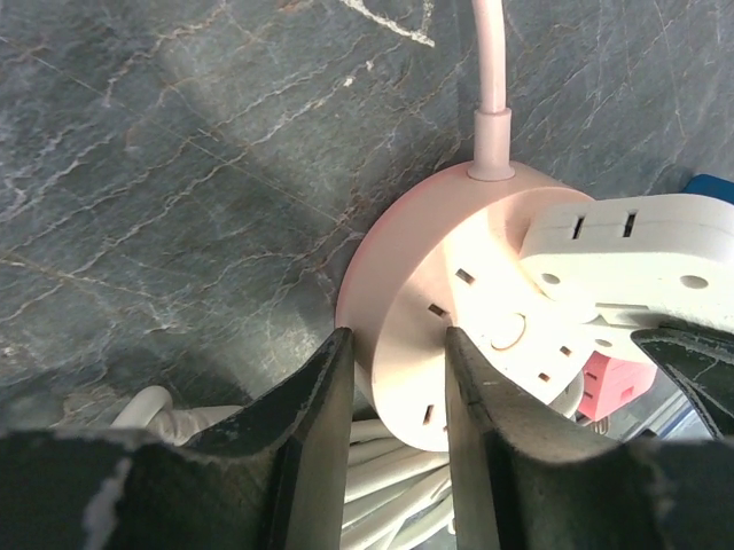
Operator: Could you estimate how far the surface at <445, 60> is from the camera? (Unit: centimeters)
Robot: It's 13.9 centimeters away.
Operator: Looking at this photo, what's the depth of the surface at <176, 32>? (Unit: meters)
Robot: Approximately 0.102 meters.
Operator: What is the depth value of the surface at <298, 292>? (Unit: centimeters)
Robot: Its depth is about 15.0 centimeters.
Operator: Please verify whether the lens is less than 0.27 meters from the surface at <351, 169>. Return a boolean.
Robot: true
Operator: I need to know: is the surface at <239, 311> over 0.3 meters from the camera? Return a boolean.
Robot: false
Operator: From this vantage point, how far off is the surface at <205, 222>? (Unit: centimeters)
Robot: The surface at <205, 222> sits about 12.4 centimeters away.
